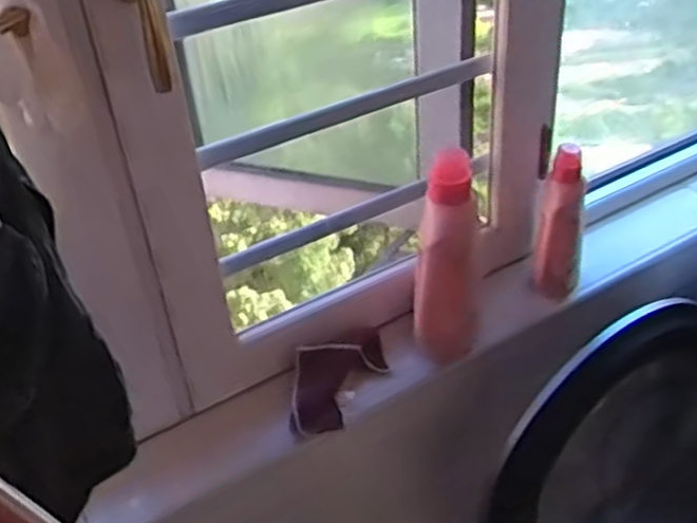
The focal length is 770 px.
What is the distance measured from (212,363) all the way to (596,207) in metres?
0.791

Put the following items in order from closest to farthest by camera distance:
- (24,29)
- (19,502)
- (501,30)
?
1. (19,502)
2. (24,29)
3. (501,30)

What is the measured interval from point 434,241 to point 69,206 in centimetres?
44.5

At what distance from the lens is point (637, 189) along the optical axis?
1356mm

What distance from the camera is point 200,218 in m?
0.918

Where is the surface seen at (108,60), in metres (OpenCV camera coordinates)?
(-0.245, -0.204, 0.780)

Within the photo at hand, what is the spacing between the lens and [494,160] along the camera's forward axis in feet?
3.640

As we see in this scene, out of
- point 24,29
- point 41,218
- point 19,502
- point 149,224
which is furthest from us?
point 149,224

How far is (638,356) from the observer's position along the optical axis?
1.045 metres

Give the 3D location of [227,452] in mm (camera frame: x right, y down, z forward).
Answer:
(-177, 281, 1122)

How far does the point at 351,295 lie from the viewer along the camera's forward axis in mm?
1107

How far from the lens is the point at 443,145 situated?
1184 millimetres

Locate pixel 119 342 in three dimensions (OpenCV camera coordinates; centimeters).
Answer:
(-28.1, 10.0, 94.0)

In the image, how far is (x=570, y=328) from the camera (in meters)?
1.148

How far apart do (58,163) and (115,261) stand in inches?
6.11

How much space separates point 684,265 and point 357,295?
0.485m

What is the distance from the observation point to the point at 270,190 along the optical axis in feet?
4.908

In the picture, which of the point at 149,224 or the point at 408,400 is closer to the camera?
the point at 149,224

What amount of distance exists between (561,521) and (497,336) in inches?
10.58

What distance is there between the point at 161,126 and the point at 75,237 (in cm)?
15.3

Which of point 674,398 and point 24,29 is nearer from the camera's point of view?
point 24,29

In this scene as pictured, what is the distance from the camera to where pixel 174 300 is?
0.957 metres

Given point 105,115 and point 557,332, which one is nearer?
point 105,115
